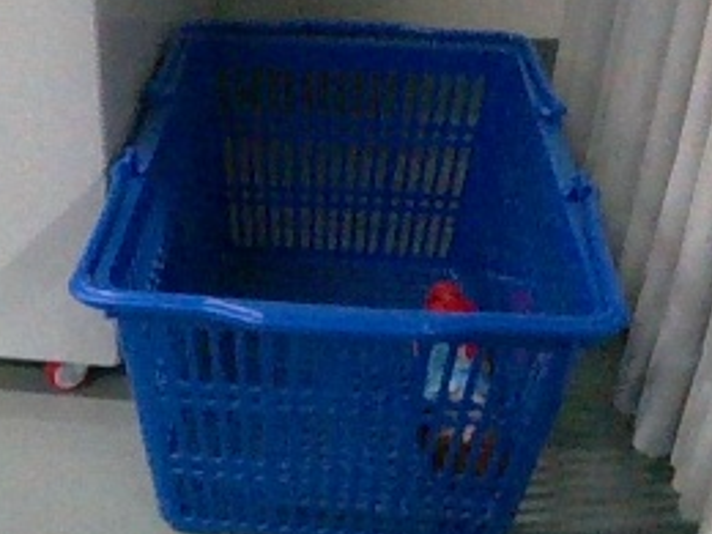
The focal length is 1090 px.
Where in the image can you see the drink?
(445, 297)

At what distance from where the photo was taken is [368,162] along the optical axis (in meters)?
1.051

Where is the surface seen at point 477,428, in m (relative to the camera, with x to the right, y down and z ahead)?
(0.080, 0.109, 0.756)

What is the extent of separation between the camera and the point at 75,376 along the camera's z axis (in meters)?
0.908

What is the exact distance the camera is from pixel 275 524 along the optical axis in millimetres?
817

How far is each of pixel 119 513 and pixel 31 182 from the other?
26.3 centimetres

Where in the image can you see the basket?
(349, 310)

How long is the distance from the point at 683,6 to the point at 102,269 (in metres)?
0.450

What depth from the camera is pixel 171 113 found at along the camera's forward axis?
84.2cm

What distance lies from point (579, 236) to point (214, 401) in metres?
0.265

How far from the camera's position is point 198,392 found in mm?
741

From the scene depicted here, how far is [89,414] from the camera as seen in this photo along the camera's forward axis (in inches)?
35.75

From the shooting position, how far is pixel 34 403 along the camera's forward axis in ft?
2.984

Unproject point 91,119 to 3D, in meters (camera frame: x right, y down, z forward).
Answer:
(-0.187, -0.105, 0.754)

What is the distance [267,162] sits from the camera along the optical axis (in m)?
1.047
